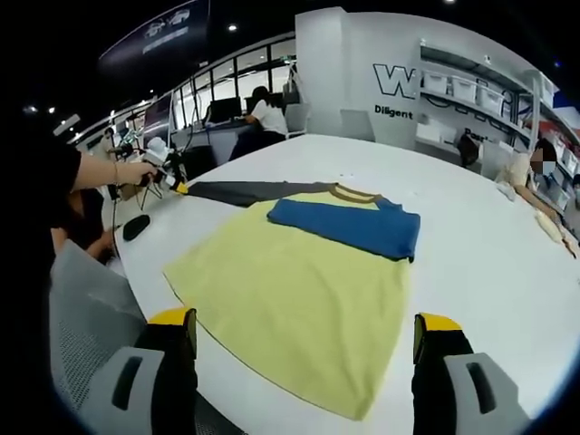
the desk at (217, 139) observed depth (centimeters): 204
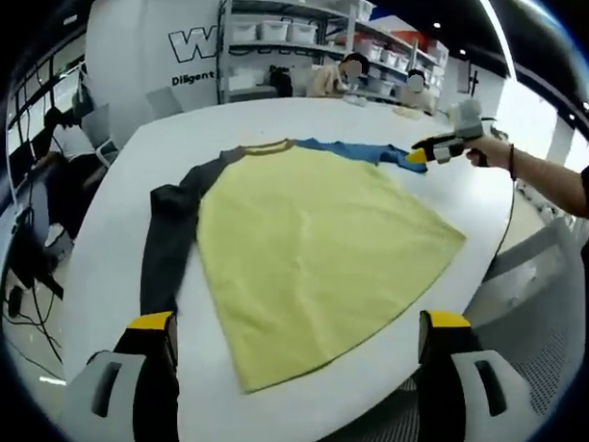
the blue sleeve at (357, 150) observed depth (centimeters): 47
